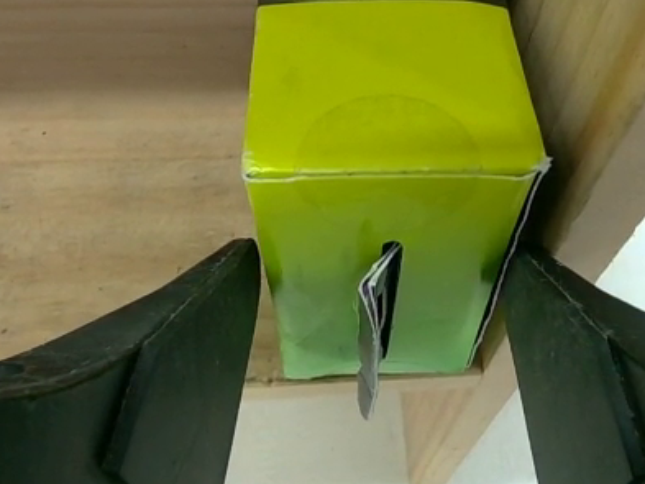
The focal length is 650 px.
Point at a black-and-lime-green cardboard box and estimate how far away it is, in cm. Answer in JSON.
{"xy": [394, 130], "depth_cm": 11.6}
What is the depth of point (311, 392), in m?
0.19
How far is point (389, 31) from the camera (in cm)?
13.0
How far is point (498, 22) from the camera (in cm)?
13.5
